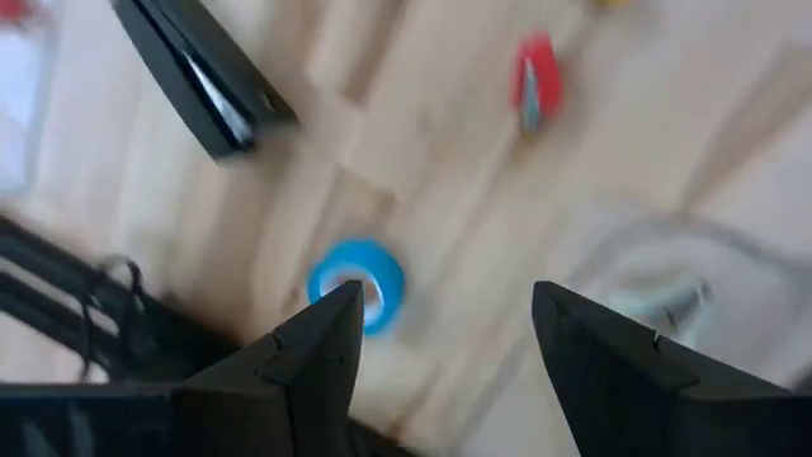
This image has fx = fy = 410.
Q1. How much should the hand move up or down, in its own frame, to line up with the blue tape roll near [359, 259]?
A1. Down: 5.3 centimeters

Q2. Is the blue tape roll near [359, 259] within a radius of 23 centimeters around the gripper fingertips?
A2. Yes

